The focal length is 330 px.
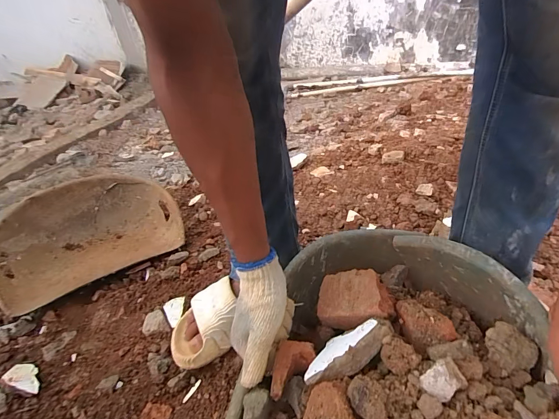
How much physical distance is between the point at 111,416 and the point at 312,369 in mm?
379

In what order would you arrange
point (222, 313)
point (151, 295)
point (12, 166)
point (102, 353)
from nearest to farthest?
point (222, 313), point (102, 353), point (151, 295), point (12, 166)

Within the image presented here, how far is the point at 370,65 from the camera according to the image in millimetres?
2531

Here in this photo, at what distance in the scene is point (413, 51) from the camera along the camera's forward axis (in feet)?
7.91

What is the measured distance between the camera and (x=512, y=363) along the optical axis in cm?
34.2

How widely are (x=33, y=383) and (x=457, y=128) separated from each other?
4.821ft

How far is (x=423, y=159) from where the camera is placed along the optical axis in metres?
1.02

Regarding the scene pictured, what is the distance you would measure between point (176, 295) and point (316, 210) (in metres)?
0.44

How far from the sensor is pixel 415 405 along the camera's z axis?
0.31 m

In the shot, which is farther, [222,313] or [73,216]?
[73,216]

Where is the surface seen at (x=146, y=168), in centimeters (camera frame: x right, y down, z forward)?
(-60.0, -18.7, 153.6)

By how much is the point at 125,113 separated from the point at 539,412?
8.722 feet

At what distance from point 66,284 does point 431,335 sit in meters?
0.80

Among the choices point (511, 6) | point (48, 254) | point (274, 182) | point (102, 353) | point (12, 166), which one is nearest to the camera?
point (511, 6)

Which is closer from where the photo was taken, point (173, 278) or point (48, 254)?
point (173, 278)

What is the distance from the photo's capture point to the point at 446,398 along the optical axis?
313 millimetres

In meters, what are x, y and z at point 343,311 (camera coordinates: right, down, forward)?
(0.079, 0.126, 0.403)

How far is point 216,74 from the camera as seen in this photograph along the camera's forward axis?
1.021ft

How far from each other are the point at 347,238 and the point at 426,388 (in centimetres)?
26.4

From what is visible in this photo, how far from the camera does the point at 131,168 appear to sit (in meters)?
1.55

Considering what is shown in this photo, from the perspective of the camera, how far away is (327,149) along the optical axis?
1266mm

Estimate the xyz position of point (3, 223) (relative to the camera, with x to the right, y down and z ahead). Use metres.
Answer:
(-0.723, 0.037, 0.910)

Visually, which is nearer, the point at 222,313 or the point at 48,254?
the point at 222,313
